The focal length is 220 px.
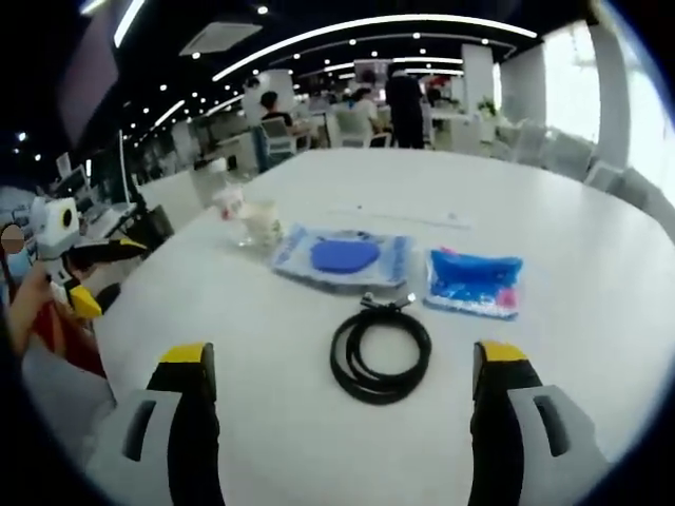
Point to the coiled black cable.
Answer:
[380, 353]

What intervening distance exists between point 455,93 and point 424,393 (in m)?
6.098

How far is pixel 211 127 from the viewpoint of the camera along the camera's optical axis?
407.5cm

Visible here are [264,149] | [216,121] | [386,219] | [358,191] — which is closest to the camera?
[386,219]

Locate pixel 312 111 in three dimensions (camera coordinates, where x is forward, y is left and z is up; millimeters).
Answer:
(3043, 467, 2176)

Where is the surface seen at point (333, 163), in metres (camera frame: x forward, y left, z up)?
(0.795, 0.032, 0.317)

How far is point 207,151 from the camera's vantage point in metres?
4.179

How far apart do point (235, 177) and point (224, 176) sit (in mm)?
4193

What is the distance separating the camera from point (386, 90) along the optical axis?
2.033 m

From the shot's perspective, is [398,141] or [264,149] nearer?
[398,141]

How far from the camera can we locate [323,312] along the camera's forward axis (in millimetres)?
271

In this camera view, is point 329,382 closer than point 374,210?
Yes

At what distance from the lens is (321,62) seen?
13.159 feet

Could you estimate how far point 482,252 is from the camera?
31.1cm

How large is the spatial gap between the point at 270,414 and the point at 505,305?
0.967ft

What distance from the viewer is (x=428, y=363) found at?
7.72 inches

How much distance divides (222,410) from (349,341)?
16.7cm

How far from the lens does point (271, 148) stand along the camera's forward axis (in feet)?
8.753
